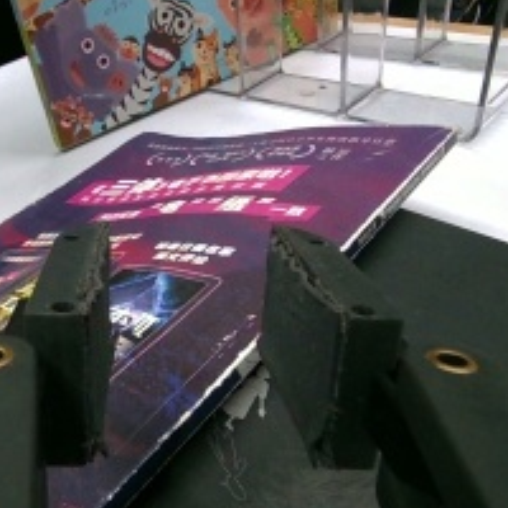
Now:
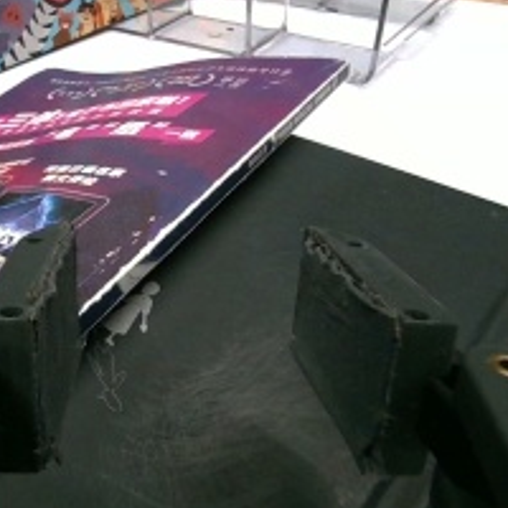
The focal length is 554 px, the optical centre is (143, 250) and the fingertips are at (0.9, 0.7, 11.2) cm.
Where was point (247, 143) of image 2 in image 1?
[356, 220]
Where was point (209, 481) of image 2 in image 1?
out of view
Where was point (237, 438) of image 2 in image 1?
out of view
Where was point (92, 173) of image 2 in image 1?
[202, 252]
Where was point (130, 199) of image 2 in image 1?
[242, 280]
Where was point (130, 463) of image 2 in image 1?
out of view
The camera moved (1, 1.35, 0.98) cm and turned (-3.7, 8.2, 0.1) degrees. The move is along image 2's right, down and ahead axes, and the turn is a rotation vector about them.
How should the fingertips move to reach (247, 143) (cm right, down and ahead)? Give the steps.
In image 1: (356, 220)
Lens distortion: small
With the camera's turn undone = (356, 220) rotated by (3.7, -8.2, -0.1) degrees = (270, 186)
Shift in y = 186 - 143 = 43 px
Pixels from centre = 186 - 250 = -64 px
Depth = (focal length * move down - pixels from centre * move ahead) / shift = (554 * 1.35 - (-64) * 0.98) / 43 = (747.9 - (-62.72)) / 43 = 810.62 / 43 = 18.9 cm
Right of the camera = (x - centre x) * depth / focal length = (247 - 143) * 18.9 / 554 = 3.5 cm
Down from the camera = (y - centre y) * depth / focal length = (143 - 250) * 18.9 / 554 = -3.7 cm
Offset = (right, down, depth) - fingertips = (3.5, -3.7, 18.9) - (0.9, 0.7, 11.2) = (2.6, -4.4, 7.7) cm
Between the fingers? no
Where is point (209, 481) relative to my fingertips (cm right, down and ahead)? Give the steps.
In image 1: out of view, so can't triangulate
Depth ≈ 11.1 cm
Right of the camera = (x - centre x) * depth / focal length = (209 - 143) * 11.1 / 554 = 1.3 cm
Down from the camera = (y - centre y) * depth / focal length = (481 - 250) * 11.1 / 554 = 4.6 cm
Offset = (right, down, depth) - fingertips = (1.3, 4.6, 11.1) - (0.9, 0.7, 11.2) = (0.4, 3.9, -0.1) cm
Between the fingers? no
